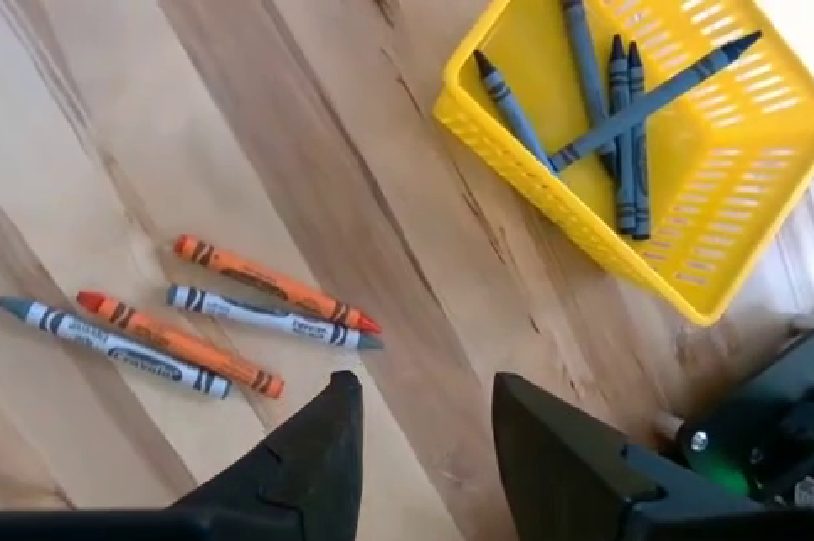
[request] If the image were mirrored left-to-right, which side would the orange crayon @ (194, 249) be on relative to the blue crayon @ (619, 66), left or right?
[reply] Right
[request] Which way would you flick the orange crayon @ (194, 249), left or right from the camera's view, to shrink its gap to the blue crayon @ (619, 66)?
[reply] Right
